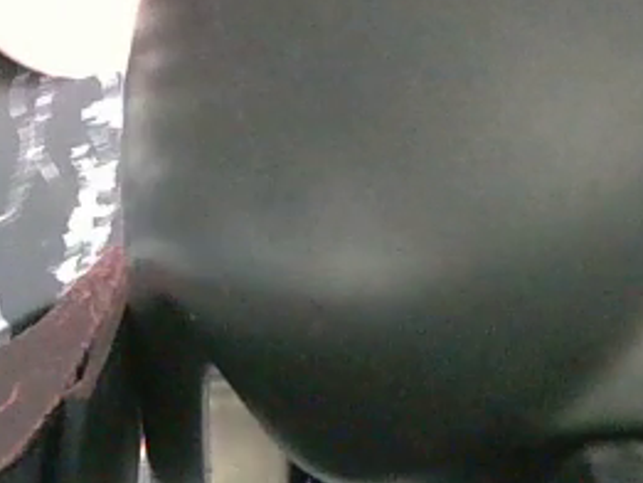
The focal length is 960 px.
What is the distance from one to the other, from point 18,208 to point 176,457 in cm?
27.8

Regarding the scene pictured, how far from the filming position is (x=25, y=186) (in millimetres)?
366

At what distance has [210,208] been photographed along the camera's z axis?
8.3 cm

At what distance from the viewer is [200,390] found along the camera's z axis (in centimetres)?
9.4

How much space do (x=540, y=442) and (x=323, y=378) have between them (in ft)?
0.06

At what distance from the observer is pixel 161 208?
91 mm

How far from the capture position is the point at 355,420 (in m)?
0.07

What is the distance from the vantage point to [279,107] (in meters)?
0.07

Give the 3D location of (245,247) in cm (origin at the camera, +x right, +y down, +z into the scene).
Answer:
(-0.6, 0.0, 7.9)

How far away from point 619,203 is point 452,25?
1.5 cm

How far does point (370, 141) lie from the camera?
0.215 feet

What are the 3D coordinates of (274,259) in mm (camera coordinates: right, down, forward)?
(-4, 1, 76)

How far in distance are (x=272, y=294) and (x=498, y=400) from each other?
22 mm

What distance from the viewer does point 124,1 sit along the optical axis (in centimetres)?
38.8

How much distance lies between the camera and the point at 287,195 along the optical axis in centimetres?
7.4

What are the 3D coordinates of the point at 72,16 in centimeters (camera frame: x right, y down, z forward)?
(-9.6, -8.7, 35.7)
